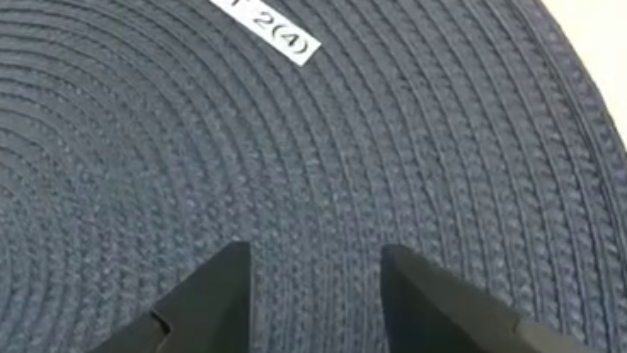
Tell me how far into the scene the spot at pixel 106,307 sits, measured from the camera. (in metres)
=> 0.144 metres
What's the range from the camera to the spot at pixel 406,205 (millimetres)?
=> 147 millimetres
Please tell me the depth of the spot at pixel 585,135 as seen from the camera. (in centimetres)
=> 14.8 centimetres
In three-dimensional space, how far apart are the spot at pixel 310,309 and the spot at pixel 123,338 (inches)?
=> 3.1 inches
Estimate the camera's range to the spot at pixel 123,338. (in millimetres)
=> 66 millimetres
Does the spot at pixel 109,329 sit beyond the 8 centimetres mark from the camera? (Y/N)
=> Y
